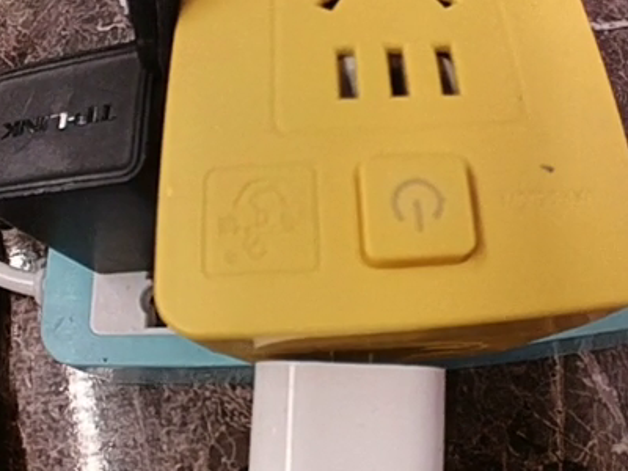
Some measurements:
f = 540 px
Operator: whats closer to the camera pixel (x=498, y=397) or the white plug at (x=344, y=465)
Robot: white plug at (x=344, y=465)
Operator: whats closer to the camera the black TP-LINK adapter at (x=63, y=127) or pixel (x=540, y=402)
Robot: black TP-LINK adapter at (x=63, y=127)
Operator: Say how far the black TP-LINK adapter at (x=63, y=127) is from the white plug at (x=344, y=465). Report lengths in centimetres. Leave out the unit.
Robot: 6
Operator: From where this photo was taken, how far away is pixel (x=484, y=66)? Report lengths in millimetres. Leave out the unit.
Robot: 63
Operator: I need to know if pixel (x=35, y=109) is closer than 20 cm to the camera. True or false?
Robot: True.
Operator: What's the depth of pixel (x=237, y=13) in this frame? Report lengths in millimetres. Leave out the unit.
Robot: 68
